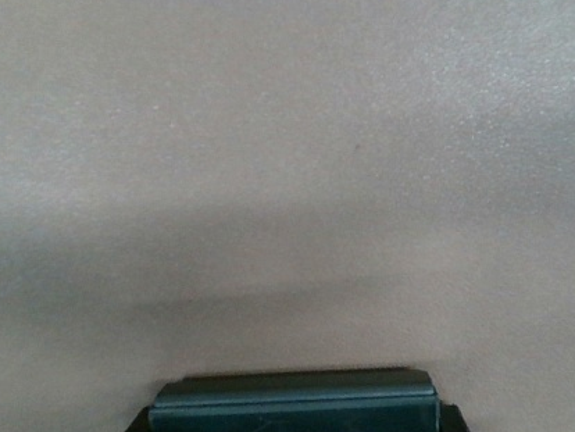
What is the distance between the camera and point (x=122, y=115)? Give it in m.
0.15 metres.
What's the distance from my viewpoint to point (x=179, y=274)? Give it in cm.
15 centimetres.
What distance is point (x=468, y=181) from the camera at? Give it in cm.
14 centimetres.
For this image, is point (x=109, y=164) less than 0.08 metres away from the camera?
No.
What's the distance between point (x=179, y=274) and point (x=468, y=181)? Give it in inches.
3 inches.
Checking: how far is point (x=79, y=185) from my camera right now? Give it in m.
0.15 metres.
